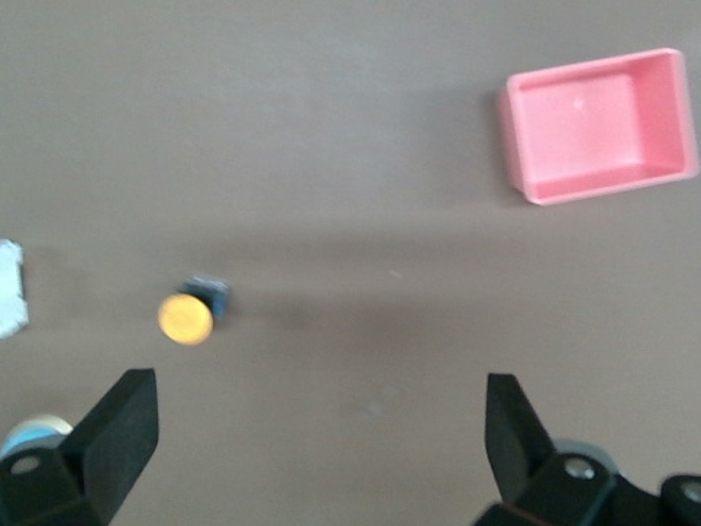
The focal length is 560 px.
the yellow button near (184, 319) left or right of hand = left
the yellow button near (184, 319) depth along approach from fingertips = 11.2 inches
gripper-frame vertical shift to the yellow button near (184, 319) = down by 3.3 inches
